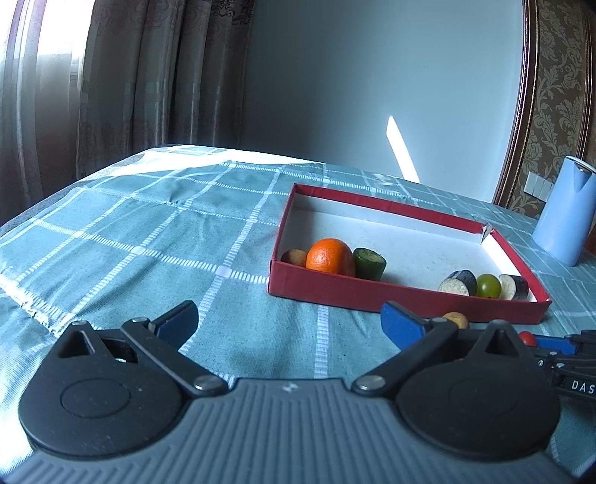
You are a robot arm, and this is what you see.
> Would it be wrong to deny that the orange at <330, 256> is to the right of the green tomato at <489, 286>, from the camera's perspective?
no
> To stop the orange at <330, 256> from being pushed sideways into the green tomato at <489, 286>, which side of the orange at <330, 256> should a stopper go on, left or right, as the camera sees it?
right
